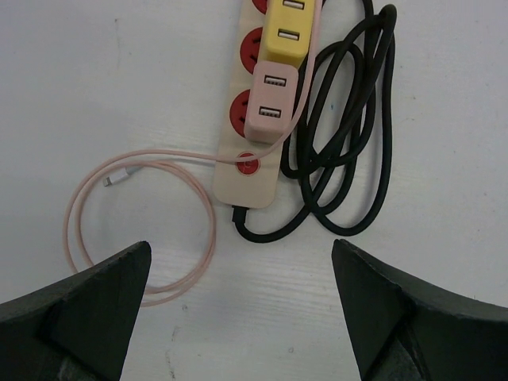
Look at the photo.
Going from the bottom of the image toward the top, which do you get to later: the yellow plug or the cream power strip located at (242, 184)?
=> the yellow plug
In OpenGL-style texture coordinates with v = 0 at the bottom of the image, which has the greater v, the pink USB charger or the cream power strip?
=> the pink USB charger
